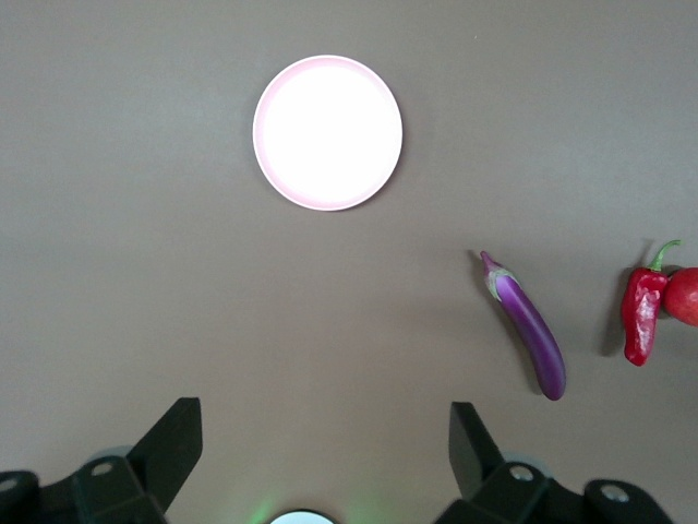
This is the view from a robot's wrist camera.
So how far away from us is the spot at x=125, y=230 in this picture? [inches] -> Around 24.5 in
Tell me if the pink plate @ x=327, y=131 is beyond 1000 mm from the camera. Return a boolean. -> False
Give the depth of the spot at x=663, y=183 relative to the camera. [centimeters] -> Around 57.7 cm
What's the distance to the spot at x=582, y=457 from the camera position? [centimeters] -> Around 66.4 cm
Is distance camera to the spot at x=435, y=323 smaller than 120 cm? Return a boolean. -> True
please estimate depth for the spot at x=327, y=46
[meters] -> Around 0.559 m
